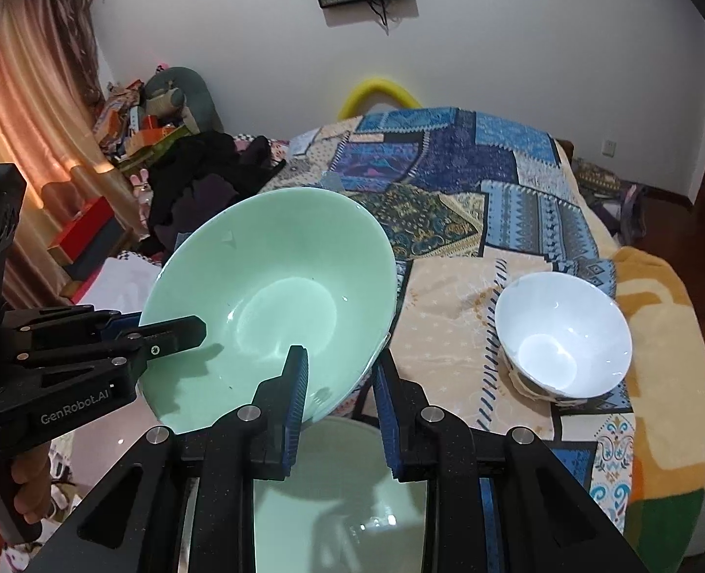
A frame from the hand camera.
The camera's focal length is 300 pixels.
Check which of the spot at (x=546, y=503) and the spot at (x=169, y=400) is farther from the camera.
The spot at (x=169, y=400)
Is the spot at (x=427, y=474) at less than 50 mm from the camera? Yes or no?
No
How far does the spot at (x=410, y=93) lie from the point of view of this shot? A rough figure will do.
1176 mm
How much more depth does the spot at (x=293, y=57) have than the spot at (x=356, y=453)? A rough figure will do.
921 mm
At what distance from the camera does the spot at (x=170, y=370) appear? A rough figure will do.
136 mm
